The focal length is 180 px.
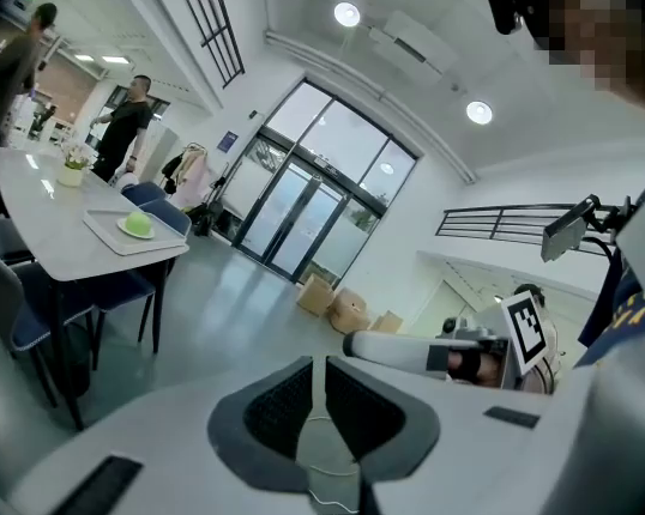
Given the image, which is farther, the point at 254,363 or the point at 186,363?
the point at 254,363

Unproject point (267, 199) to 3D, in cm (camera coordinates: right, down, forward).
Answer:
(-118.7, -129.1, 382.5)

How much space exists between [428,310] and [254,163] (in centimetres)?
567.0

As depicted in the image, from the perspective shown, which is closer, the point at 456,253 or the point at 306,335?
the point at 306,335

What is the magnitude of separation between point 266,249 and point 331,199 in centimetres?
183.6

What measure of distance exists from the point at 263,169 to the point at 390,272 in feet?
12.213

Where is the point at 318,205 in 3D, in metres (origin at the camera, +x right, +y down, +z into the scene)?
(-0.091, -1.170, 3.997)

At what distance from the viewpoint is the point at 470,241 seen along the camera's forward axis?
2.951 metres

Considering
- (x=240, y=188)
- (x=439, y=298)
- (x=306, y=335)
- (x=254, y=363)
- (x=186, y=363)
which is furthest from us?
(x=439, y=298)

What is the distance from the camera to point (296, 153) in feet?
12.403

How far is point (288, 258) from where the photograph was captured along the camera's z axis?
4035 mm

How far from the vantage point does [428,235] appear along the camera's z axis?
413.6 cm

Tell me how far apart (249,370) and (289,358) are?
50.2 cm

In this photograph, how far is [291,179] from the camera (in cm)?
385.5

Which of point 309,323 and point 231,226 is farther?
point 231,226

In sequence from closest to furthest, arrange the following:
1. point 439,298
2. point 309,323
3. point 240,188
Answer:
point 309,323, point 240,188, point 439,298

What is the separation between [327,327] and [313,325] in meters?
0.357

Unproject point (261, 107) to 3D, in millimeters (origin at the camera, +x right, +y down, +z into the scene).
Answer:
(-1299, -3361, 3309)

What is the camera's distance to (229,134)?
3.272 m

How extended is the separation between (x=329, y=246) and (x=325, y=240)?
0.161m

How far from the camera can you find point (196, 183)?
314.0 cm

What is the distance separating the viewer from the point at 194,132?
3.115m

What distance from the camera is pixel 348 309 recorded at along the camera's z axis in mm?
3119
